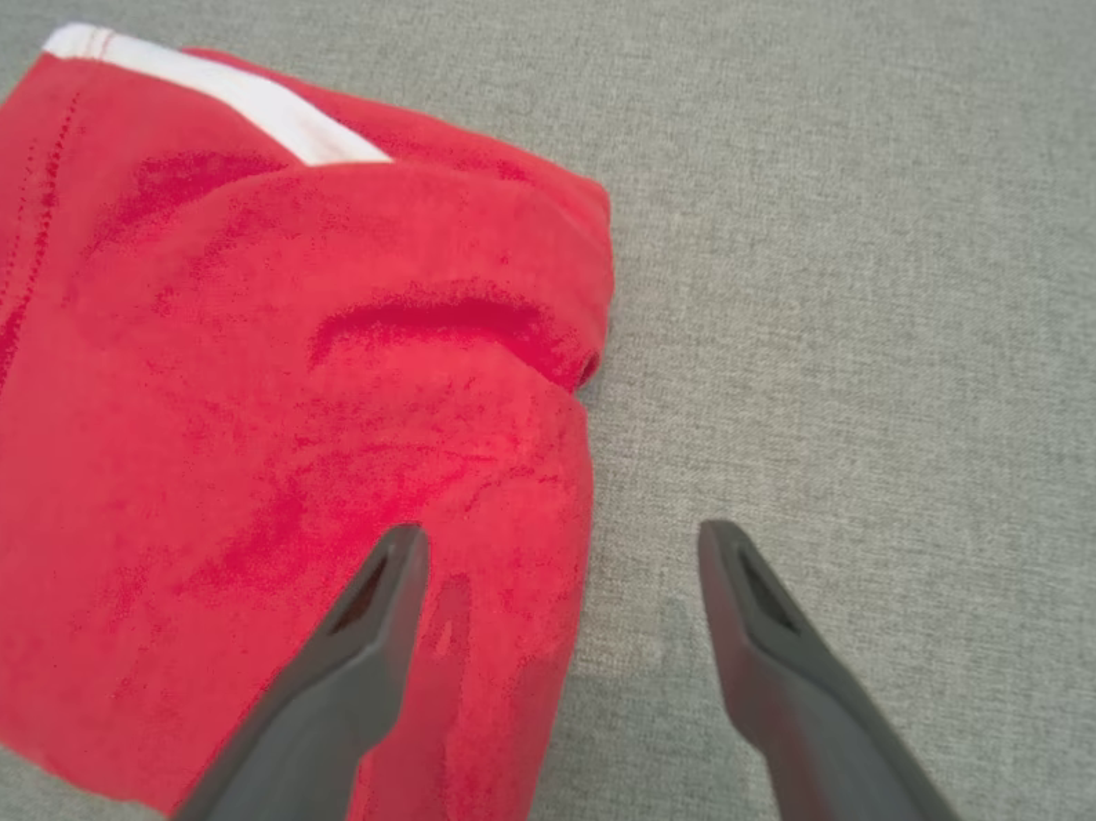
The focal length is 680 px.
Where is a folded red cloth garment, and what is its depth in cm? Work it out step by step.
Location: (231, 406)
Edge pixels: (144, 805), (360, 99)
Apparent span = sqrt((360 - 144)**2 + (805 - 99)**2) = 738 px
True span ~ 15.7 cm
Depth = focal length * true span / apparent span = 680 * 15.7 / 738 = 14.5 cm
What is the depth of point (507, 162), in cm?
15.5
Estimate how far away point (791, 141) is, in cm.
20.7
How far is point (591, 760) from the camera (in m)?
0.163
